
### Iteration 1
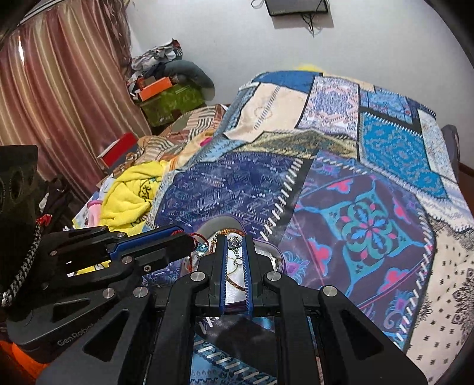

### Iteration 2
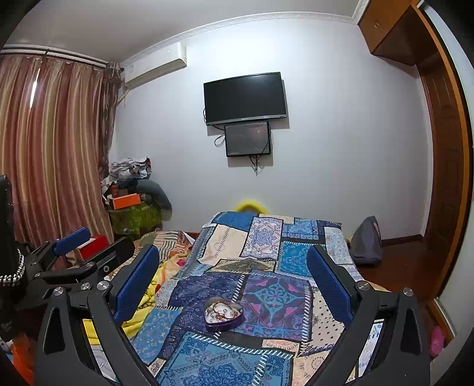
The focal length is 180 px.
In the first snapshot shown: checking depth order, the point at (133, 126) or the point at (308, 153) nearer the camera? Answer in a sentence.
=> Comparing how far the point at (133, 126) and the point at (308, 153) are from the camera, the nearer is the point at (308, 153).
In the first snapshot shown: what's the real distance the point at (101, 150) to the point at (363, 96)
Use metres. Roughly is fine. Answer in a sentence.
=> The segment joining the point at (101, 150) and the point at (363, 96) has a length of 1.9 m.
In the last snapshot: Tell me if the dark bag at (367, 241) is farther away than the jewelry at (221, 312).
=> yes
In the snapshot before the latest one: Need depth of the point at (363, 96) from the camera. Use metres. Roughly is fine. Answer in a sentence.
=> Measured from the camera, the point at (363, 96) is 0.4 m away.
